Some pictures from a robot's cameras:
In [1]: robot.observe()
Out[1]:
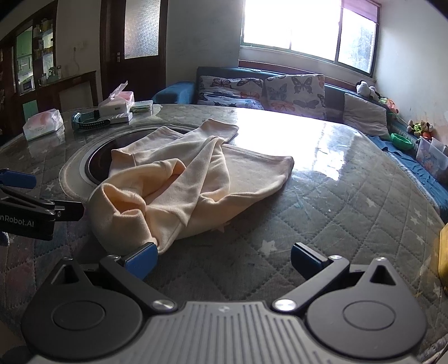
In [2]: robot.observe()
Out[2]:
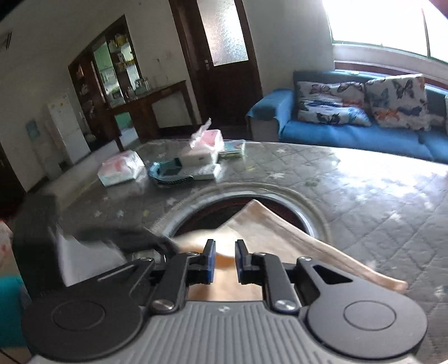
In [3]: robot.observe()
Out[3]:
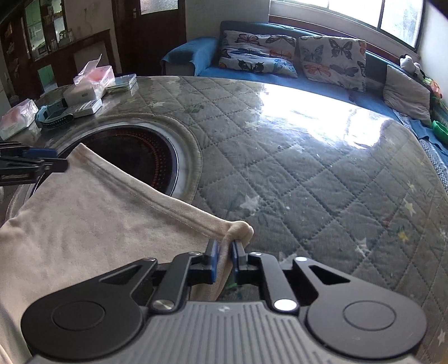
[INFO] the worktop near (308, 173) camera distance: 24.1 centimetres
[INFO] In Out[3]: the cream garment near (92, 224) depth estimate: 19.0 centimetres
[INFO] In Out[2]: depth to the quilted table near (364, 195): 32.3 centimetres
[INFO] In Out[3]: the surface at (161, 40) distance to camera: 177.4 centimetres
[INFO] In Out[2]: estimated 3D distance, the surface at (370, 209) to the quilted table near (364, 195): 3.6 centimetres
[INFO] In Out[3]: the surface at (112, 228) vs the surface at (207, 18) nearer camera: the surface at (112, 228)
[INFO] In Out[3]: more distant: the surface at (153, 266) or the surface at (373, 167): the surface at (373, 167)
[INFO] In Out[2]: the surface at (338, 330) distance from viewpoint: 4.0 centimetres
